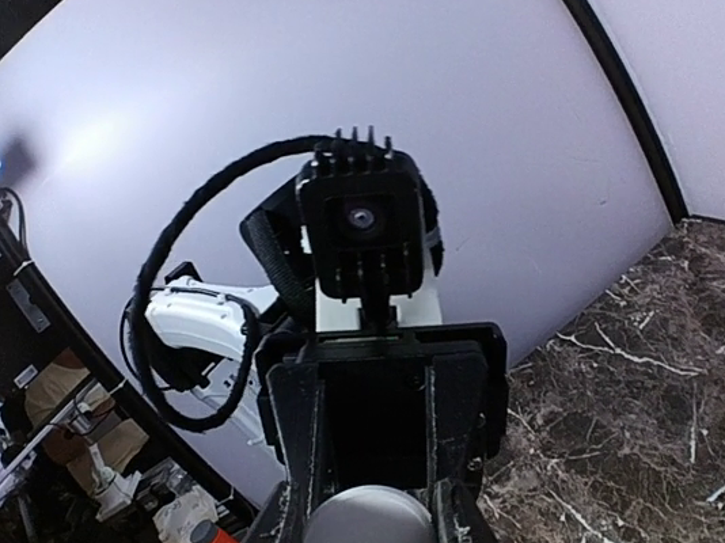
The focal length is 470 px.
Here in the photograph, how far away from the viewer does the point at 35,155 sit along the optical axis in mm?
603

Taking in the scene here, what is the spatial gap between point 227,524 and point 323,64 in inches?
33.18

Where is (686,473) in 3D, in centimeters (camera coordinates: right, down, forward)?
(34.3, 21.6, 37.9)

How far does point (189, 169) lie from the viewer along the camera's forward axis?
0.651 m

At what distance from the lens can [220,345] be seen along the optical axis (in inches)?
14.89

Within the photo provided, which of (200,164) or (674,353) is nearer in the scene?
(674,353)

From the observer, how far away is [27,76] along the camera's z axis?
22.45 inches

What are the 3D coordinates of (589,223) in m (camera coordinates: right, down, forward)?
(0.409, -0.086, 0.767)

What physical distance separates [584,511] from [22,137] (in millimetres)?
944

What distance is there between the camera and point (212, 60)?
0.619 m

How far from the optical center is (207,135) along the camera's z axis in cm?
64.4

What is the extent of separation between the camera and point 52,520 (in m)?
2.771

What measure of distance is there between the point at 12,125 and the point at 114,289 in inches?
12.95

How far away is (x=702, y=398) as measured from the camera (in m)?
0.435

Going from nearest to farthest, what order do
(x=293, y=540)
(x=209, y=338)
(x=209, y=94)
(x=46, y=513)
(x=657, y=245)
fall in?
(x=293, y=540) → (x=209, y=338) → (x=209, y=94) → (x=657, y=245) → (x=46, y=513)

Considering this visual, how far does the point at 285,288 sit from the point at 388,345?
0.361ft

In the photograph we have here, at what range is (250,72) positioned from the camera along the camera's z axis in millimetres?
633

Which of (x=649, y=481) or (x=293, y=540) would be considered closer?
(x=293, y=540)

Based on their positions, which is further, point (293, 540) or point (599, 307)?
point (599, 307)

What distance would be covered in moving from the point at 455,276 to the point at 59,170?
0.665 metres

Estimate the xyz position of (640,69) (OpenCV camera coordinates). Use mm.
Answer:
(482, -349, 657)

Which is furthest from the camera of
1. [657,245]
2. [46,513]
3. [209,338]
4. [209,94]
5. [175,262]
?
[46,513]

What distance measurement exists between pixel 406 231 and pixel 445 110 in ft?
2.002
